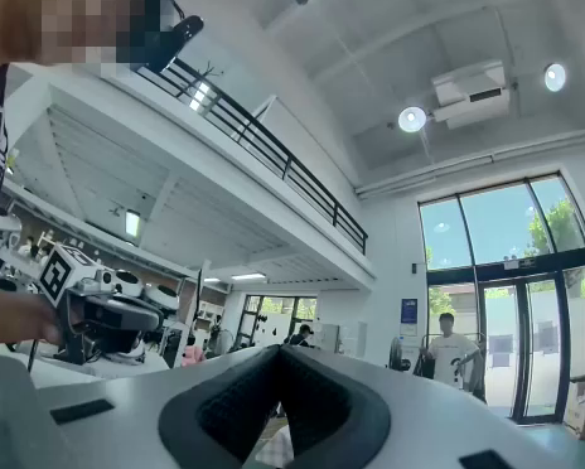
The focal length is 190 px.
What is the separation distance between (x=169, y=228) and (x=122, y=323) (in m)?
3.94

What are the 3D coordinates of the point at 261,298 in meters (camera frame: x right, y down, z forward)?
(-1.079, 2.227, 6.371)

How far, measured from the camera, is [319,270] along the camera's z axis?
4.14 metres

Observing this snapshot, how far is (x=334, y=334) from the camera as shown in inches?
133.71

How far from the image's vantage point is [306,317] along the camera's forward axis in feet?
16.15

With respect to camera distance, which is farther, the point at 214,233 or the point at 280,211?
the point at 214,233

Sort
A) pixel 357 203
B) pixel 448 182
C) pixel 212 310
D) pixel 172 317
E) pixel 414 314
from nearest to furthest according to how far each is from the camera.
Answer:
pixel 172 317
pixel 414 314
pixel 448 182
pixel 357 203
pixel 212 310

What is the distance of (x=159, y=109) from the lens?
132.9 centimetres

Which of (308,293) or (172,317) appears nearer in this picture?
(172,317)

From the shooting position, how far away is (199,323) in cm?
579.5

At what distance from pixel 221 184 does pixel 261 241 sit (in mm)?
1676

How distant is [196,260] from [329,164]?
14.176ft

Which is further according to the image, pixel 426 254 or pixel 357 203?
pixel 357 203

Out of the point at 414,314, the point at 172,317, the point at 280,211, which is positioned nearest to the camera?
the point at 172,317

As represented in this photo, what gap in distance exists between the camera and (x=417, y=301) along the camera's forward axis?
3.09 metres

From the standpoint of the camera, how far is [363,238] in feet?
14.44

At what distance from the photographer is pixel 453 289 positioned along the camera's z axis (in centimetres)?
297.9

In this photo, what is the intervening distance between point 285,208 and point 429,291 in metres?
3.31

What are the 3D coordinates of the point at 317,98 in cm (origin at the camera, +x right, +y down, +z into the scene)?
(55.8, -298.8, 379.3)

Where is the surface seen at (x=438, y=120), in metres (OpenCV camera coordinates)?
(2.894, -2.332, 3.061)

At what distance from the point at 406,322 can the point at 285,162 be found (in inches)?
137.06

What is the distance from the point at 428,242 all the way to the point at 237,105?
171.80 inches

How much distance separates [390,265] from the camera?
149.91 inches
